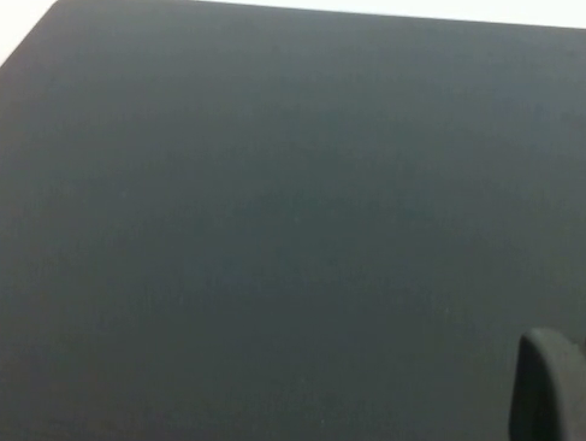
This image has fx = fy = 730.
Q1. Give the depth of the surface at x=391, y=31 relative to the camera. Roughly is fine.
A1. Approximately 54 centimetres.

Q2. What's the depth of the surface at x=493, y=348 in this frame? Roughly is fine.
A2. Approximately 30 centimetres.

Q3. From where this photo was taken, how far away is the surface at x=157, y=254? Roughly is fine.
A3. Approximately 36 centimetres.

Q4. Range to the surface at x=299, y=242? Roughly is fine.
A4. Approximately 36 centimetres.

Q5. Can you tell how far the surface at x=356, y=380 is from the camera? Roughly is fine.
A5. Approximately 29 centimetres.

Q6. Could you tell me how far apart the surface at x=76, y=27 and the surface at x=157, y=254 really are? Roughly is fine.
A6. Approximately 28 centimetres.

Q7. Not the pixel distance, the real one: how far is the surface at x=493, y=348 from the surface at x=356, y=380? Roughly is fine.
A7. Approximately 6 centimetres.

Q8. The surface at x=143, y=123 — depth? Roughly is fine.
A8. Approximately 46 centimetres.

